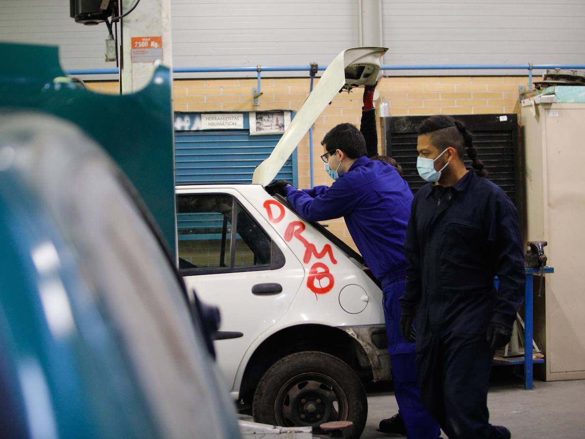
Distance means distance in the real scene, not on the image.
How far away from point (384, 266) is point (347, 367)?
69 cm

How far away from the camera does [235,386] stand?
14.1ft

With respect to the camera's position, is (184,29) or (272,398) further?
(184,29)

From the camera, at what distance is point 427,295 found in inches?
141

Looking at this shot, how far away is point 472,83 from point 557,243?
2543mm

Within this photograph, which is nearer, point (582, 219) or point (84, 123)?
point (84, 123)

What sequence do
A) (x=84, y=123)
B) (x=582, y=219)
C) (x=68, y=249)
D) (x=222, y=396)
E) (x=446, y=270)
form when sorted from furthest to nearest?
(x=582, y=219) > (x=446, y=270) > (x=84, y=123) > (x=222, y=396) > (x=68, y=249)

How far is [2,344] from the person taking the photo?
96 centimetres

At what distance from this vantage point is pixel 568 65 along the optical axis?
8685mm

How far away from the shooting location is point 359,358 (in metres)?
4.41

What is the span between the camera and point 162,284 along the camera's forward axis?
135 cm

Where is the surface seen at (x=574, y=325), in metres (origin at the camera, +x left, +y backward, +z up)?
(-2.79, -6.76, -1.05)

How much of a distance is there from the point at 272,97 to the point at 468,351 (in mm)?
5414

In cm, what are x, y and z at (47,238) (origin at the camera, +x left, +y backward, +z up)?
(39, -107, -3)

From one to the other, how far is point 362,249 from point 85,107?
2.55 meters

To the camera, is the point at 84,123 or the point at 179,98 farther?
the point at 179,98

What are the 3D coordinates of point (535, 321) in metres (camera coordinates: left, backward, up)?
(-2.44, -6.87, -1.03)

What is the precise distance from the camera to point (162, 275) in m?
1.39

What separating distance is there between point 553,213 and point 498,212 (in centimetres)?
395

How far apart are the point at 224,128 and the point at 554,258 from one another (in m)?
3.90

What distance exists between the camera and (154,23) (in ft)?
9.24

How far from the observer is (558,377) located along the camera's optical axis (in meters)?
6.71

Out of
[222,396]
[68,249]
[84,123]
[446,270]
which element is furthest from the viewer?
[446,270]
